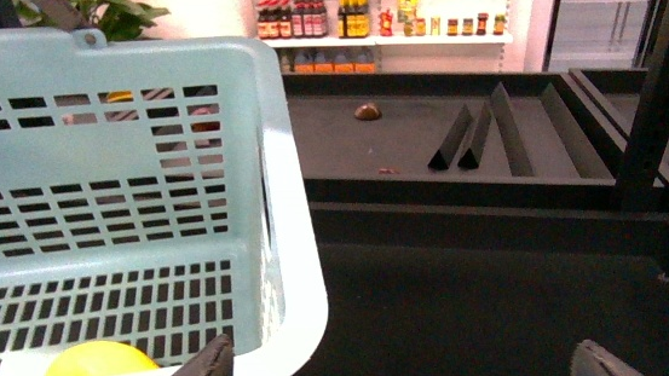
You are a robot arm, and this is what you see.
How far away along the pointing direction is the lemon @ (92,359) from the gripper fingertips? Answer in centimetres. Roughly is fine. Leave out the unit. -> 16
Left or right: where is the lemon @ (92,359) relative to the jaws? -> left
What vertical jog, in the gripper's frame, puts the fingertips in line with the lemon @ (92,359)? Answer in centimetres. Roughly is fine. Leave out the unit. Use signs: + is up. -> -15
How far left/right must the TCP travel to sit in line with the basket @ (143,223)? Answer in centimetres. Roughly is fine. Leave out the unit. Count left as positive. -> 21
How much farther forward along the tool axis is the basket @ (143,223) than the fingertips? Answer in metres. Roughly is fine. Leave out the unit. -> 0.31
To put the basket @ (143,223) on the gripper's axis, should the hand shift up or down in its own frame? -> down
